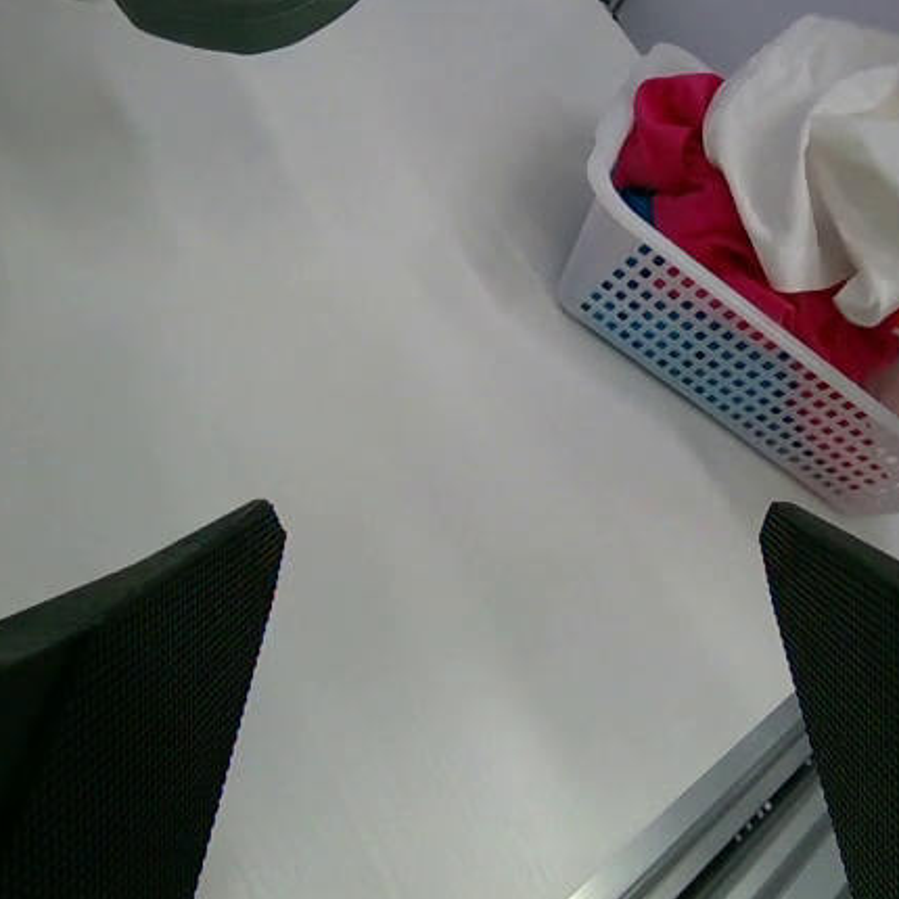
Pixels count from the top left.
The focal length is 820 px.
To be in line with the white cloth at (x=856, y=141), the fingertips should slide 17.4 centimetres right.
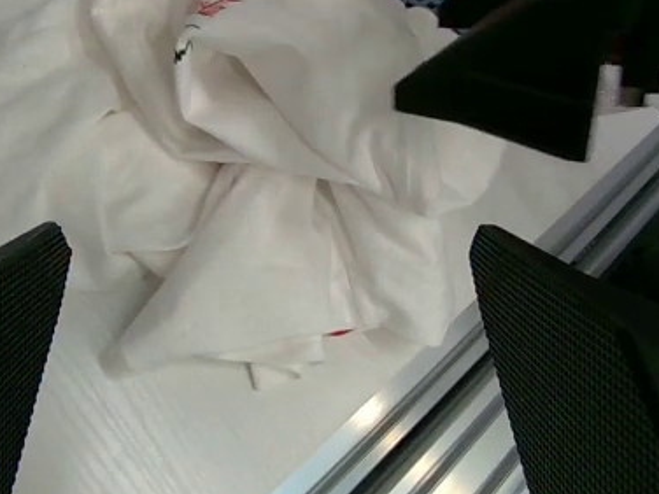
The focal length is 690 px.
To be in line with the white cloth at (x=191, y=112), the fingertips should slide 4.3 centimetres left.
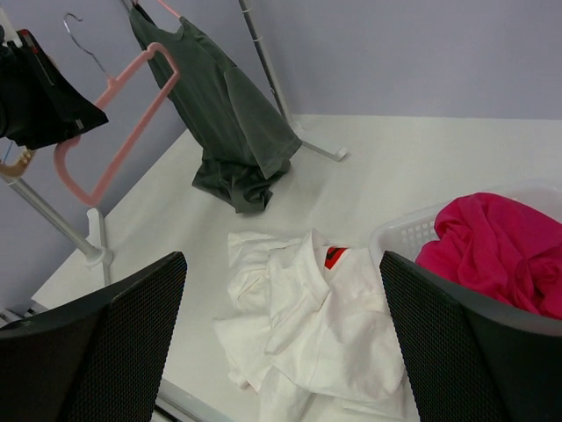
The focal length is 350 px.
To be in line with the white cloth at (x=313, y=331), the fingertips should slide 3.6 centimetres right.
